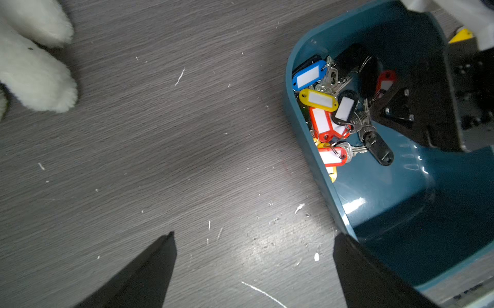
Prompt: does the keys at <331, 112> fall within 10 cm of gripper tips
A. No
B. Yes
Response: A. No

